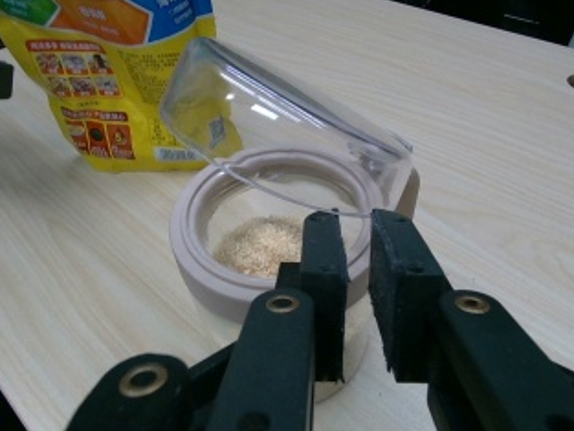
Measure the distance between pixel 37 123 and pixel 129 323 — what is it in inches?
9.48

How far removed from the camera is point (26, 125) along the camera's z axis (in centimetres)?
36.6

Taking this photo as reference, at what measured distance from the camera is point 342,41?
1.555 ft

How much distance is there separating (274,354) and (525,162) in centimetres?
31.6

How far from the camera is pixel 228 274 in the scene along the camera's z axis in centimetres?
11.2

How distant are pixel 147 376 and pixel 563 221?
0.949ft

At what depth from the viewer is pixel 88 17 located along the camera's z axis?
23.5 cm

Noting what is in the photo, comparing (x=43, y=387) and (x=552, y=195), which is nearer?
(x=43, y=387)

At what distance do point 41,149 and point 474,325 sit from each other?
0.367 m

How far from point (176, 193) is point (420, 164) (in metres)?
0.187

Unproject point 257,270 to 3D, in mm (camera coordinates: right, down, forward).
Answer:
(-11, 22, 160)

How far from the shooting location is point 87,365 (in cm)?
20.8

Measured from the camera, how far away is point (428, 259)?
8.0cm

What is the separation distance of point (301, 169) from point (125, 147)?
0.588ft

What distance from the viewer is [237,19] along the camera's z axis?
0.529 meters

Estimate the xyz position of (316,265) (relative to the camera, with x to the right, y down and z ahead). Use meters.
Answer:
(0.006, 0.010, 0.081)

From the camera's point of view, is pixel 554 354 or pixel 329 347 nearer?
pixel 329 347

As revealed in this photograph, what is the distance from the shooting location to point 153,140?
0.953 feet

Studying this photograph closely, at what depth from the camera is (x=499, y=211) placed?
267 millimetres

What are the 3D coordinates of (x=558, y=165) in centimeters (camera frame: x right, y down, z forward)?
(21.6, -3.9, 29.9)

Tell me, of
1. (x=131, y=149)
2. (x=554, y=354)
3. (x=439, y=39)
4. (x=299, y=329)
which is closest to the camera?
(x=299, y=329)

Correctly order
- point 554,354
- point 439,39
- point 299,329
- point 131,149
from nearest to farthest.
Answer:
point 299,329 < point 554,354 < point 131,149 < point 439,39

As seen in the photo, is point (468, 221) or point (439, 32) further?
point (439, 32)
